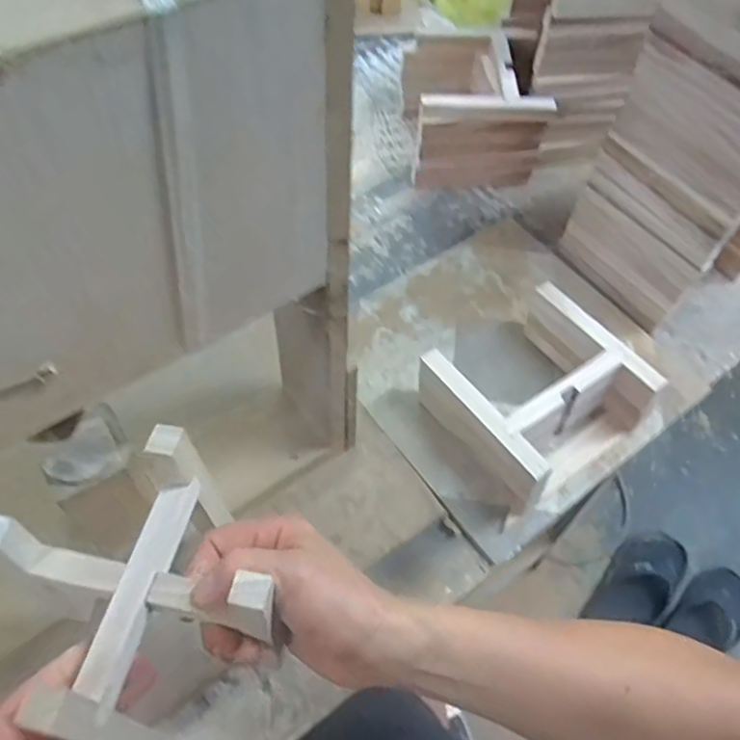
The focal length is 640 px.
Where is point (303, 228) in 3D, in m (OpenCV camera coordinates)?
(-0.035, -0.075, 0.339)

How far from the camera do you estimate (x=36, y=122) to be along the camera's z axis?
0.214 metres

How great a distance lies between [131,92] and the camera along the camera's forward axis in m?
0.227

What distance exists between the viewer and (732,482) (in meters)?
1.321

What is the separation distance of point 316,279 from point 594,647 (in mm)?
273

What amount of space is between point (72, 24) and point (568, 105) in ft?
2.235

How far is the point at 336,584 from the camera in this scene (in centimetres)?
35.4

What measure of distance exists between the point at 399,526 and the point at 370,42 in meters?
0.748

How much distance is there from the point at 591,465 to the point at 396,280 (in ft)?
0.958

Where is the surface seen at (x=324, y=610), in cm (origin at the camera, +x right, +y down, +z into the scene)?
(-2.5, 13.1, 34.7)

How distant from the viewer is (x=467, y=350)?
0.676 m

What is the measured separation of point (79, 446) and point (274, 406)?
19.0cm

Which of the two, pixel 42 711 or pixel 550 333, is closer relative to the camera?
pixel 42 711

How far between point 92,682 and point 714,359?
0.649 meters

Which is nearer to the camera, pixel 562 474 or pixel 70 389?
pixel 70 389

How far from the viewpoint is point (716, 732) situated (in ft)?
1.145

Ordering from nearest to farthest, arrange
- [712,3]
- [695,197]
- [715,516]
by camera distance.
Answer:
[712,3] < [695,197] < [715,516]

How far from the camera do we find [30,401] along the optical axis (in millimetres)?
303

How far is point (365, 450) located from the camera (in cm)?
60.0

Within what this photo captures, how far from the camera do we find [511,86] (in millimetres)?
737

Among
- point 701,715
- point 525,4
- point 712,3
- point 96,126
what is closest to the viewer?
point 96,126

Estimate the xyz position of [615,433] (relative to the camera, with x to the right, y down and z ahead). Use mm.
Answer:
(238, 61, 620)

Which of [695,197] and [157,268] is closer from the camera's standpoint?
[157,268]
